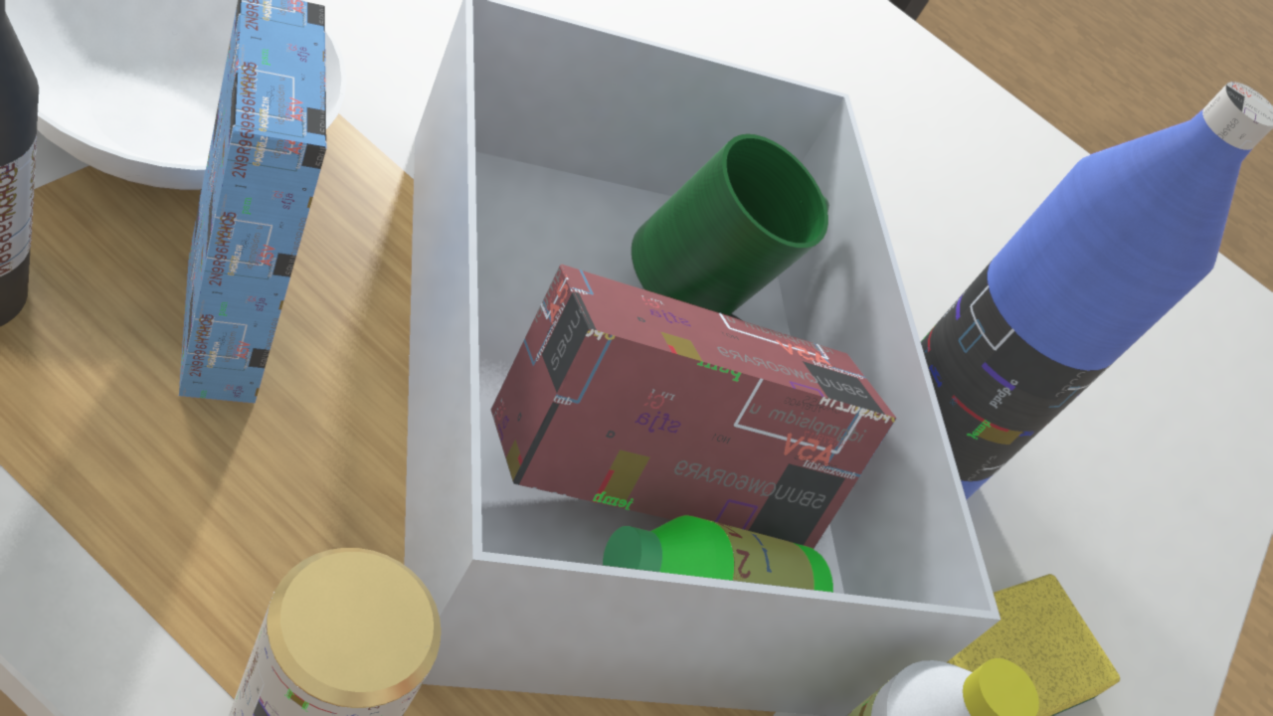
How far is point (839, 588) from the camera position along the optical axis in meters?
0.740

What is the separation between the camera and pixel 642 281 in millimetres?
775

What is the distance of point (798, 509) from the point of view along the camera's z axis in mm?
696

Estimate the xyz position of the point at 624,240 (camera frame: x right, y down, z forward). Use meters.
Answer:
(-0.008, -0.078, 0.851)

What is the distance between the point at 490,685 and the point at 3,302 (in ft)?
0.995

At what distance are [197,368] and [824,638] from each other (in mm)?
336

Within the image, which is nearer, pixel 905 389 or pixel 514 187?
pixel 905 389

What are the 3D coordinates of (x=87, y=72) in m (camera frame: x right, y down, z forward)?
(-0.325, -0.169, 0.758)

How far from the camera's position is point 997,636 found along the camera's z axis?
731 millimetres

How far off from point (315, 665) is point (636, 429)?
8.67 inches

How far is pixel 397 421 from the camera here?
69.7 centimetres

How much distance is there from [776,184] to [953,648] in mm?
299

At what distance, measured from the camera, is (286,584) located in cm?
48.3

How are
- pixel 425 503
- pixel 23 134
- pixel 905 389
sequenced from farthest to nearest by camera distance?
pixel 905 389, pixel 425 503, pixel 23 134

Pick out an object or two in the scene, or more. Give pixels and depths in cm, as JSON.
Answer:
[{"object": "mug", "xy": [722, 237], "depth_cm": 72.7}, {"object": "box", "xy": [684, 412], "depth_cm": 64.0}]

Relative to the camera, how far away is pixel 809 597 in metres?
0.575

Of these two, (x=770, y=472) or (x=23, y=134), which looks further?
(x=770, y=472)

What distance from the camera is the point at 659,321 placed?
646 mm
